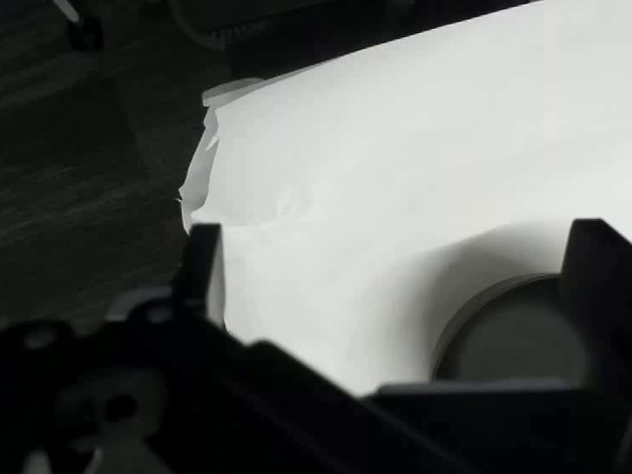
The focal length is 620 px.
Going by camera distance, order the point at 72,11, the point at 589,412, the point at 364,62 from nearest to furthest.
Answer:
the point at 589,412 → the point at 364,62 → the point at 72,11

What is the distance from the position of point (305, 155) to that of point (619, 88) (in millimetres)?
243

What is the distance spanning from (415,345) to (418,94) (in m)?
0.191

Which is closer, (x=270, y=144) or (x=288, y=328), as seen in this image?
(x=288, y=328)

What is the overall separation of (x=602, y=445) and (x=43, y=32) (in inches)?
55.45

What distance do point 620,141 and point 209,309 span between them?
17.52 inches

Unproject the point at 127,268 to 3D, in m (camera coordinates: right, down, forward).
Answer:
(-0.398, 0.067, 1.303)

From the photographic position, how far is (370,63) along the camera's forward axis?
16.97 inches

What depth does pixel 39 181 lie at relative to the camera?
1295 mm

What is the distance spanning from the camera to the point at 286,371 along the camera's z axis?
0.095 metres

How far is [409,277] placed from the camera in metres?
0.481

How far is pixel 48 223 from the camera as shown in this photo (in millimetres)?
1301

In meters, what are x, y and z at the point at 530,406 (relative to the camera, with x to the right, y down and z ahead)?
(0.034, 0.027, 0.099)

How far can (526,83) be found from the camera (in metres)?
0.462

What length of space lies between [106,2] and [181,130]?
30.6 cm

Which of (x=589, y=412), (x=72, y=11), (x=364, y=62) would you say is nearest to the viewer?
(x=589, y=412)

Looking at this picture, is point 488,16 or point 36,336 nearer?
point 36,336

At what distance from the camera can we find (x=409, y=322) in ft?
1.586

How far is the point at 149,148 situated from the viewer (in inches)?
50.54

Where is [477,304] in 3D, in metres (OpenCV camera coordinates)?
(0.118, 0.050, 0.459)

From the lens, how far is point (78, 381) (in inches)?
3.62

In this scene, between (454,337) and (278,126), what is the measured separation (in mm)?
197

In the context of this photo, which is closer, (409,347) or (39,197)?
(409,347)
